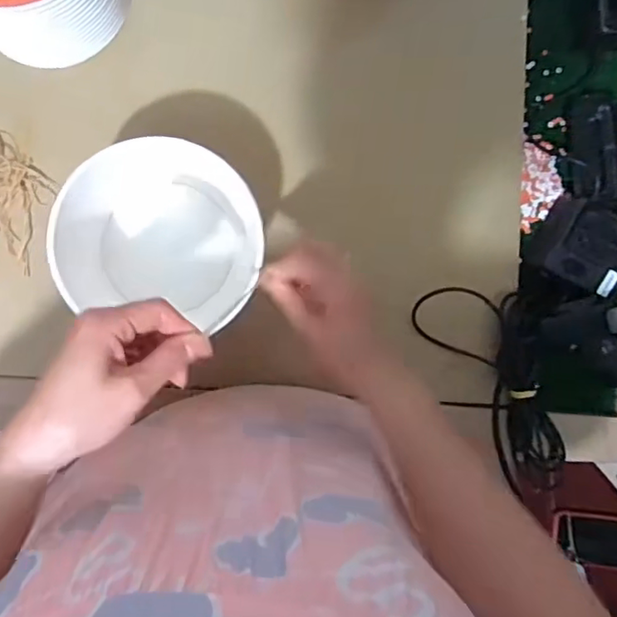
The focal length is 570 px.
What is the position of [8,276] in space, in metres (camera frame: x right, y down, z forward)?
(-0.308, -0.033, 0.534)

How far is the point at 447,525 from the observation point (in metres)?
0.43

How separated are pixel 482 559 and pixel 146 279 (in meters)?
0.36

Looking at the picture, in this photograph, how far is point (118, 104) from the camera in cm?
62.6

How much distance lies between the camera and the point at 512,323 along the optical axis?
0.60 meters

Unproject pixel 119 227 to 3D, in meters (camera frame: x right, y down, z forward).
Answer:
(-0.192, -0.082, 0.535)

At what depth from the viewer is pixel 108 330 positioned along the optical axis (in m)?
0.30

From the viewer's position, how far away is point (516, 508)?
1.376 ft

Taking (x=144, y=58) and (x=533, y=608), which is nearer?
(x=533, y=608)

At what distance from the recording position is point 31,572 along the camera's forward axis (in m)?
0.27

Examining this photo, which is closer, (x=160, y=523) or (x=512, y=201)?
(x=160, y=523)

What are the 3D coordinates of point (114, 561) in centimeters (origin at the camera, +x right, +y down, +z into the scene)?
(-10.0, 12.5, 28.7)

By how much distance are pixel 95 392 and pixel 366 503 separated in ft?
0.57

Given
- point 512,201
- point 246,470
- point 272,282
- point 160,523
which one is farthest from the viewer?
point 512,201

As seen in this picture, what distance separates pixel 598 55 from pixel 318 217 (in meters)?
0.33

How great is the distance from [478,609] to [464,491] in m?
0.07

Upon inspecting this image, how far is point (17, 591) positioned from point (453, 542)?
28.0 cm

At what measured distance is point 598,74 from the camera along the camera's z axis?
615 mm

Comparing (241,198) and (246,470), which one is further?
(241,198)

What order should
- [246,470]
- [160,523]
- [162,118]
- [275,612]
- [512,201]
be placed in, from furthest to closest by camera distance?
[512,201], [162,118], [246,470], [160,523], [275,612]

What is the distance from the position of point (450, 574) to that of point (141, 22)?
23.90 inches

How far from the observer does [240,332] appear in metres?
0.55

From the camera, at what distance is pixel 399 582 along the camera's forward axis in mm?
296
